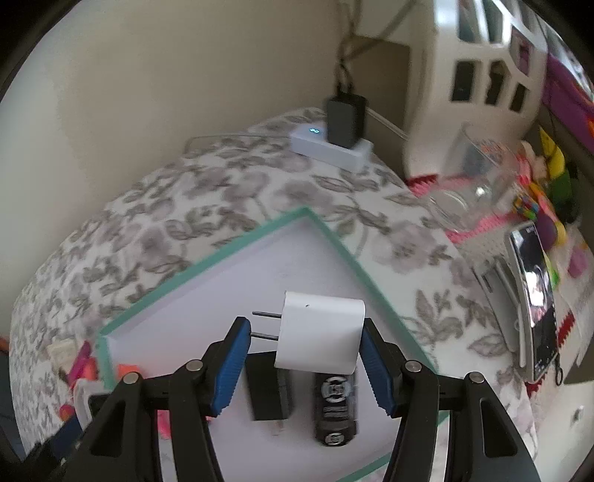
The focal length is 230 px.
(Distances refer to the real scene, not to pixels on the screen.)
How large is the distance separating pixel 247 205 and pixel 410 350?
24.0cm

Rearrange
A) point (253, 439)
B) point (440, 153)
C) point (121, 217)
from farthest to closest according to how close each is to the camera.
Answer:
point (121, 217)
point (440, 153)
point (253, 439)

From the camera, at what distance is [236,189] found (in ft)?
0.962

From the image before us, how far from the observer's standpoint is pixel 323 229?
217mm

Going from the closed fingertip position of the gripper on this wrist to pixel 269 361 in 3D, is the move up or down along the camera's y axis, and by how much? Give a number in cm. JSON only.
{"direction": "down", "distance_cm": 3.2}

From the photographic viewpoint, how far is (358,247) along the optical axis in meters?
0.229

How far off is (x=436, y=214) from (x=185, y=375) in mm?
285

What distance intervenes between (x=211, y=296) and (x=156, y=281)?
0.089 metres

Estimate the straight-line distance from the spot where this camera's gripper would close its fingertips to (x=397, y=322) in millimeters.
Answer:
83

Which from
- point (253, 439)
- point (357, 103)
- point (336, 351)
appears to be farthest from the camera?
point (357, 103)

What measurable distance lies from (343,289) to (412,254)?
0.083 metres

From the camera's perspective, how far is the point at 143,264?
256mm

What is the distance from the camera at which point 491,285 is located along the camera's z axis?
0.188m

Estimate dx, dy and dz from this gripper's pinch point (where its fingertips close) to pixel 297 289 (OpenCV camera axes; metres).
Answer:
(-0.005, -0.010, 0.083)

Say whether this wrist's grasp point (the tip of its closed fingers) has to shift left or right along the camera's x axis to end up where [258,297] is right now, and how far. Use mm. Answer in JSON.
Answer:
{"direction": "left", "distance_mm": 41}

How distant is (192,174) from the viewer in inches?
12.97

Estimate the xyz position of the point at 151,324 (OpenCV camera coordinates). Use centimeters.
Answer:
(-16.8, 7.1, 21.1)

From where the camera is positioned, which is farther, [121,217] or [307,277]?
[121,217]

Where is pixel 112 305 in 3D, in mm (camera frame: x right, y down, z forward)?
(-252, 59, 225)

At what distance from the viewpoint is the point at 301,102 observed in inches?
16.08

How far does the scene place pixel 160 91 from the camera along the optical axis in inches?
10.78

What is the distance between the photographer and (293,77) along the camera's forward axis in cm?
35.7

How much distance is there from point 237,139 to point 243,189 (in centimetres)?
15.3

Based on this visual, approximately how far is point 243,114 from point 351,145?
0.888 feet

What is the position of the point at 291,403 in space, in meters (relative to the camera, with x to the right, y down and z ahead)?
(-0.008, 0.117, 0.162)

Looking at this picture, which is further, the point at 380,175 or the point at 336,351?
the point at 380,175

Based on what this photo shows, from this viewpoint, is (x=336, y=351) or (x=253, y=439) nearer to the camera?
(x=336, y=351)
